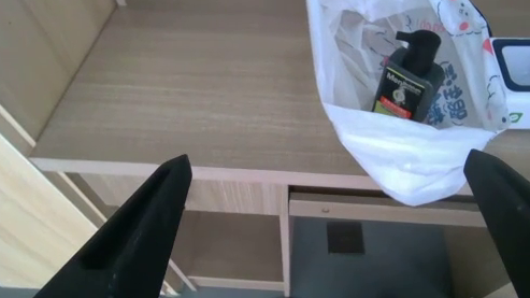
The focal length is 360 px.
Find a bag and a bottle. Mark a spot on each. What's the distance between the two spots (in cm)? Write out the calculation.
Bag: at (412, 153), depth ≈ 35.8 cm
Bottle: at (412, 80), depth ≈ 38.5 cm
Gap in the image plane ≈ 8.2 cm
Depth gap = 38.5 − 35.8 = 2.7 cm
Total distance = √(gap in the image plane² + depth gap²) = √(8.2² + 2.7²) = 8.6 cm
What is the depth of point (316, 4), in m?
0.414
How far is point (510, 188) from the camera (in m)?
0.104
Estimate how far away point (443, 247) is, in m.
1.128
